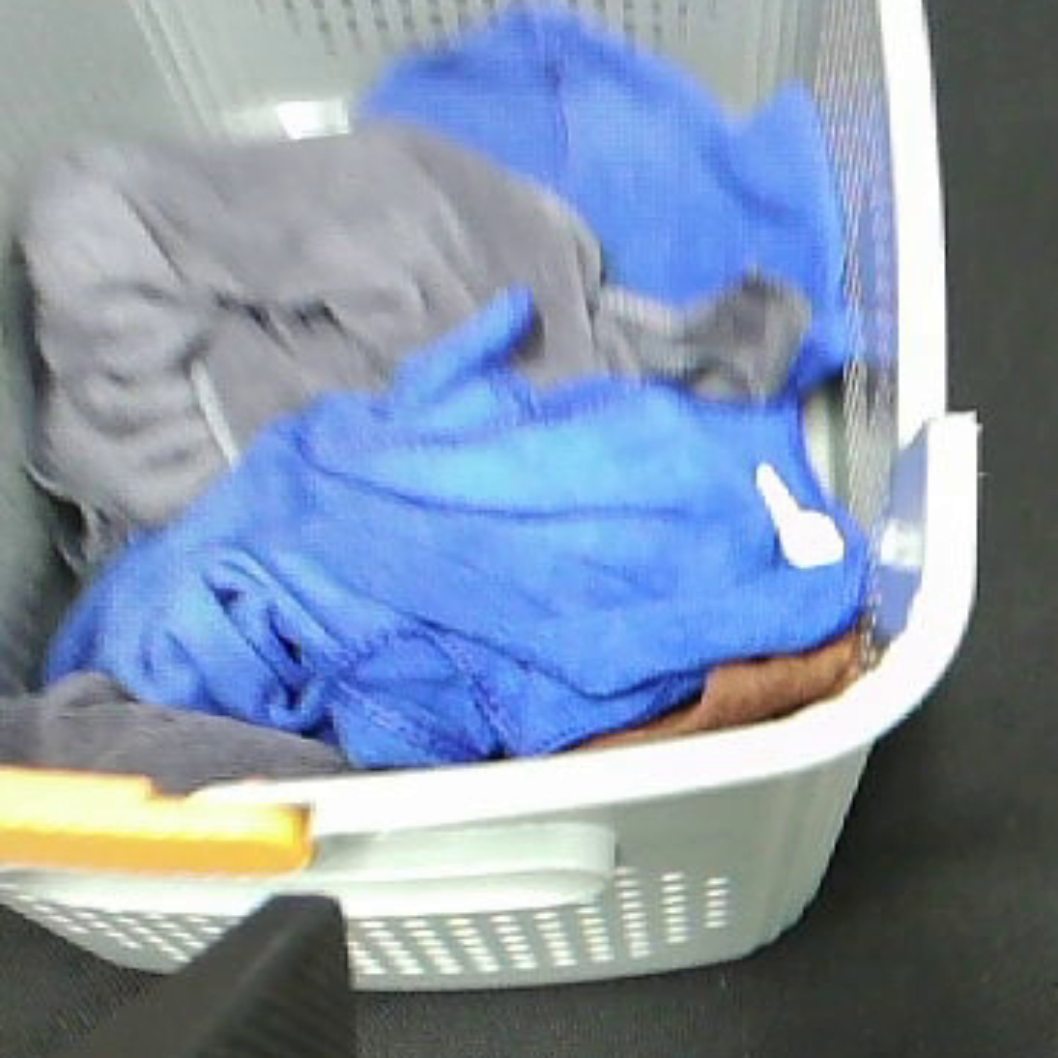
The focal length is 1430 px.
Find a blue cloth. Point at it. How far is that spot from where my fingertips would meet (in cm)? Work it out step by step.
Where the fingertips would meet: at (736, 994), depth ≈ 12.1 cm
Blue cloth: at (468, 563), depth ≈ 38.7 cm
Ahead = object depth − fingertip depth = 38.7 − 12.1 = 26.6 cm
Right of the fingertips ≈ -7.3 cm
Down from the fingertips ≈ -4.6 cm
Distance = √(ahead² + right² + down²) = √(26.6² + (-7.3)² + (-4.6)²) = 28.0 cm
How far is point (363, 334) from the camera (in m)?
0.458
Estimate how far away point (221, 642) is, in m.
0.375
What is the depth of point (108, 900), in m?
0.305
